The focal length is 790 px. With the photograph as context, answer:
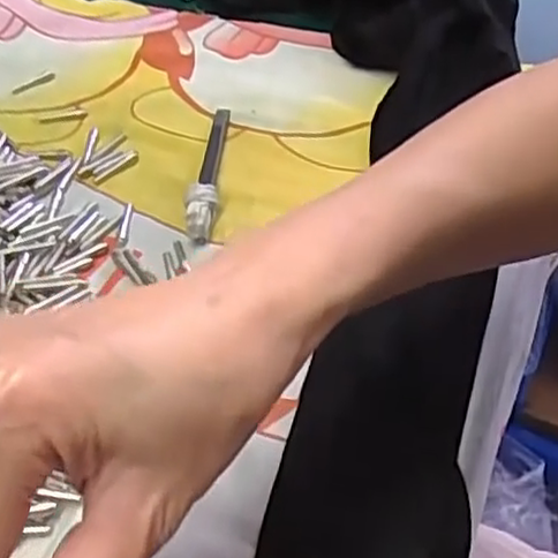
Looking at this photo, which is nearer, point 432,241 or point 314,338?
point 314,338

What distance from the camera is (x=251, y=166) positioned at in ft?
1.41

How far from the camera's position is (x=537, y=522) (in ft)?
2.90

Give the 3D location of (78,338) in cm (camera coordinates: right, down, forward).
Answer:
(-4.7, 1.4, 18.8)

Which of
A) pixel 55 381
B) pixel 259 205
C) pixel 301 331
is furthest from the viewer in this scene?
pixel 259 205

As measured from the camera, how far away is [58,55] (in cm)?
51.4

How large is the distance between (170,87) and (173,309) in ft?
1.05

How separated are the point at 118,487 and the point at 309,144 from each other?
0.917 ft

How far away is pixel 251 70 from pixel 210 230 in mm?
136

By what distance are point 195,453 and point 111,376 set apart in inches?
1.14

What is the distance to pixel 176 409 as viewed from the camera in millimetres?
189

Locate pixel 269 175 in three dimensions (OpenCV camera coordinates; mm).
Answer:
(-5, -56, 426)

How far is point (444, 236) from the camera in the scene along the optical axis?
0.25m

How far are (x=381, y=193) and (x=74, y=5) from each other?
403mm

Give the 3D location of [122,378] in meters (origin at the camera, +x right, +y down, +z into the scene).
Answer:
(-0.036, 0.023, 0.184)

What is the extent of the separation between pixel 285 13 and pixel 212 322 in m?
0.39

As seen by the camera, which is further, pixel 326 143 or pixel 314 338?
pixel 326 143

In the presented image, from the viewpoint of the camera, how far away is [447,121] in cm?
27.8

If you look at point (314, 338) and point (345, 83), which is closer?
point (314, 338)

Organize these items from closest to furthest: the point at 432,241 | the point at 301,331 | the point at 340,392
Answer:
the point at 301,331
the point at 432,241
the point at 340,392

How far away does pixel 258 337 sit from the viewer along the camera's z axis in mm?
204

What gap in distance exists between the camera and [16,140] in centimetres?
46.7

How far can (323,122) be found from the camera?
0.45 metres
